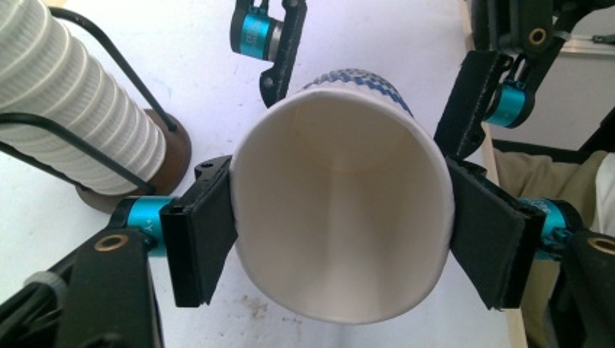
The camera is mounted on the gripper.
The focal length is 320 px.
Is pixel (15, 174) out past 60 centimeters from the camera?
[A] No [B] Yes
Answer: [A]
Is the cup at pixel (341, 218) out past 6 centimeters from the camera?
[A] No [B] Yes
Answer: [B]
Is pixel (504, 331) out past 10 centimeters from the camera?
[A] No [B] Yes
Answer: [B]
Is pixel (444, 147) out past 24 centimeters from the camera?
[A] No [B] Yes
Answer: [A]
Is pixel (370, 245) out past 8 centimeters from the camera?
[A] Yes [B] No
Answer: [A]
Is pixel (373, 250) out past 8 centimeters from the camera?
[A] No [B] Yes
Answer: [B]
